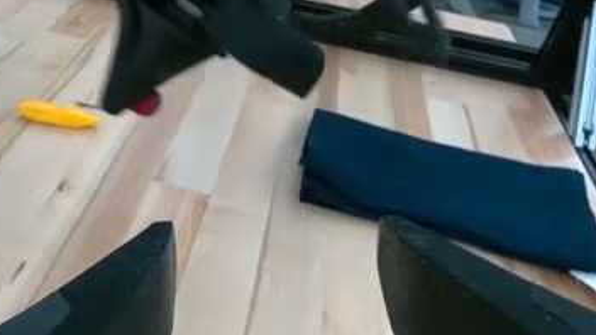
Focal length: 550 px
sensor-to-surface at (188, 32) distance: 29 centimetres.
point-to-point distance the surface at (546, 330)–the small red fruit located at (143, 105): 30 centimetres.
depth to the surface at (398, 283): 10 centimetres.
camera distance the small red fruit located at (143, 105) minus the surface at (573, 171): -16 centimetres.
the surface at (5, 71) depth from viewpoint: 47 centimetres.
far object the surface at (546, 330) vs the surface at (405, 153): The surface at (405, 153).
